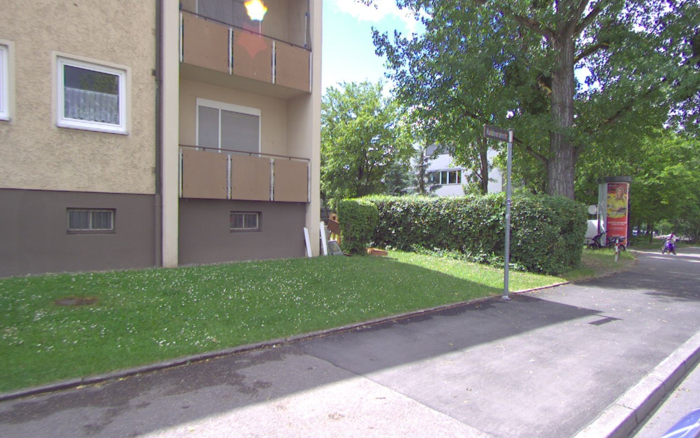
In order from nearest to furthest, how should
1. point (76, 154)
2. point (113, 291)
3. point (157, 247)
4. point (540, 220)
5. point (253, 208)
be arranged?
point (113, 291) → point (76, 154) → point (157, 247) → point (253, 208) → point (540, 220)

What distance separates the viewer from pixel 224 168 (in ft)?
31.5

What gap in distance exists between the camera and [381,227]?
15514 mm

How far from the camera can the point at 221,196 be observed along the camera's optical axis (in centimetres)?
957

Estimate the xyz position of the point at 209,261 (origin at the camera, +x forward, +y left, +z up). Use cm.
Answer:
(955, 318, -91)

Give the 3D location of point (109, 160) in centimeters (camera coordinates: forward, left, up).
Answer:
(822, 472, 111)

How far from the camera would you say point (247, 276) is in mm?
7508

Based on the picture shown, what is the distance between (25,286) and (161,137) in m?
3.96

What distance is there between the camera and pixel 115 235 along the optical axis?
8.28m

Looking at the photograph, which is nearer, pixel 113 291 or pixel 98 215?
pixel 113 291

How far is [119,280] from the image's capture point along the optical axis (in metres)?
6.71

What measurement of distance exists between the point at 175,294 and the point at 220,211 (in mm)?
3850

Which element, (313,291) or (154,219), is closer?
(313,291)

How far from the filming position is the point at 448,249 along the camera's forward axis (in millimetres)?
12888

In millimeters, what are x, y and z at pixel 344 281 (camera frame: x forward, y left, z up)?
(7798, 108, -1093)

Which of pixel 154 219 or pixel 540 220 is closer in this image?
pixel 154 219

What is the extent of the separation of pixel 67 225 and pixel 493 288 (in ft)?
26.8

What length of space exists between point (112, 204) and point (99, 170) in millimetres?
675

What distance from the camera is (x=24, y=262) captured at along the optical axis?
731cm

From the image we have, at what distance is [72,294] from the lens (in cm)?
584

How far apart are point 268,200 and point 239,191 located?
3.06 ft

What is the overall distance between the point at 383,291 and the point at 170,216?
4682 mm

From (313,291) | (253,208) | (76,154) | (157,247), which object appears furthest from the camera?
(253,208)
